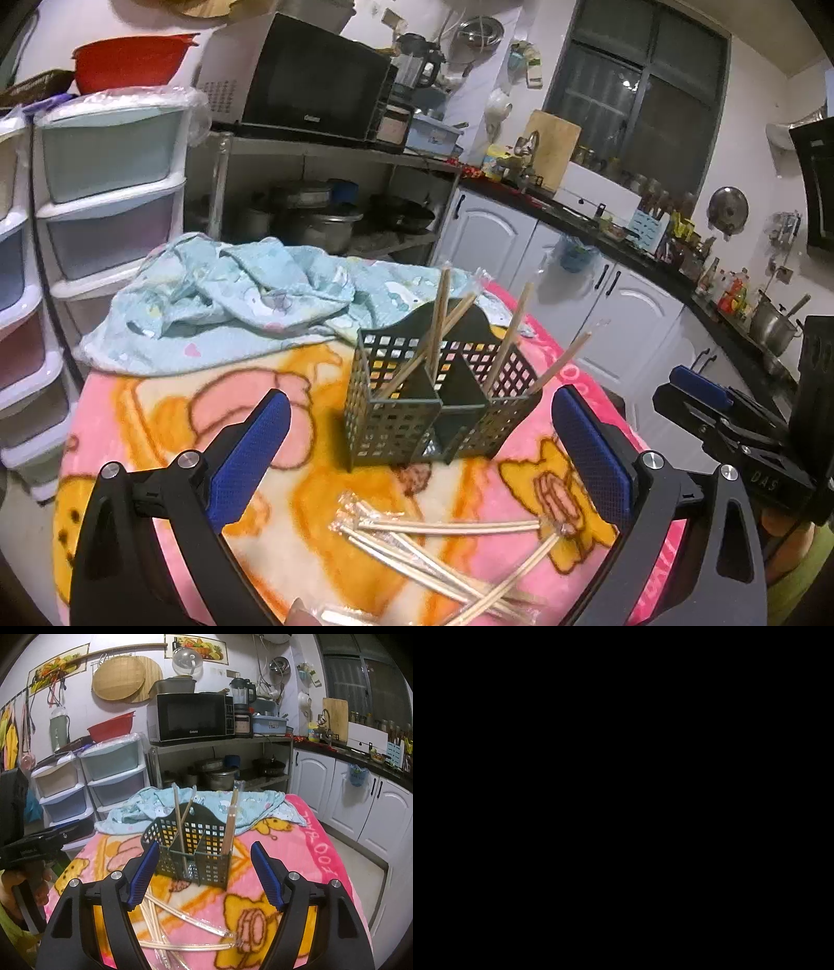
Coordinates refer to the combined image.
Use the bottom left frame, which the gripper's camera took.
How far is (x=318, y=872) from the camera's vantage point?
0.917ft

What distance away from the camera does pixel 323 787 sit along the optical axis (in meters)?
1.054

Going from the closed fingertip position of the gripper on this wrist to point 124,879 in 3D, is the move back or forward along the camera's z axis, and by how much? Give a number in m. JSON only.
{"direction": "back", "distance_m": 0.058}

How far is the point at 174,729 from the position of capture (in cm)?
74.1

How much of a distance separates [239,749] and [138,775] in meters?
0.988

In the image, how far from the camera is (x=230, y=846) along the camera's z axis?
9.33 inches

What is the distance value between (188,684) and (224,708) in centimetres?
25.1

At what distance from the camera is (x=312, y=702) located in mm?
1224

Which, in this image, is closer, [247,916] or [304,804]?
[247,916]

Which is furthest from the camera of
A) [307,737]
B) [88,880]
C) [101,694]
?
[307,737]

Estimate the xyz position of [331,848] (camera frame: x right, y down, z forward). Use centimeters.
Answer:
(36.0, 12.8, 33.0)

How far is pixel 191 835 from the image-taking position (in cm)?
34.0

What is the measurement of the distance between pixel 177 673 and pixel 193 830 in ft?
3.915

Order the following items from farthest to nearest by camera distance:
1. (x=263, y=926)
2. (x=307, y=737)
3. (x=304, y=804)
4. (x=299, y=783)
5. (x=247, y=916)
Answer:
(x=307, y=737), (x=299, y=783), (x=304, y=804), (x=247, y=916), (x=263, y=926)

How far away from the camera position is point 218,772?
0.994m

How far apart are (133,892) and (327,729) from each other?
1.814m

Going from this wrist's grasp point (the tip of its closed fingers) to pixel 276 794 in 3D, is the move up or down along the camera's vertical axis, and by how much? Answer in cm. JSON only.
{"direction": "up", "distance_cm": 7.7}

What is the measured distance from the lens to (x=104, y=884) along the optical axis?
0.210 ft

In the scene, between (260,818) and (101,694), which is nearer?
(260,818)

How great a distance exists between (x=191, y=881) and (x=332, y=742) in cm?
179.8

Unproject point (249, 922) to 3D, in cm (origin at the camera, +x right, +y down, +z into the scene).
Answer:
(8.2, 21.9, 22.3)

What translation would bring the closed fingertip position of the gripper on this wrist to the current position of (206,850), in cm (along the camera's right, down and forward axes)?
(0.2, 6.9, 21.7)

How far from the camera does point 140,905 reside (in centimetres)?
26.1

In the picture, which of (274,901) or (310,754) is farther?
(310,754)

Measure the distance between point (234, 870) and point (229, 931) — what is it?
151mm

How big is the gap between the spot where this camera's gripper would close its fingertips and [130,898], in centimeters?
7.8

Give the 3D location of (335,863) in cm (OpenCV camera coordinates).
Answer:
(34.1, 15.7, 28.7)
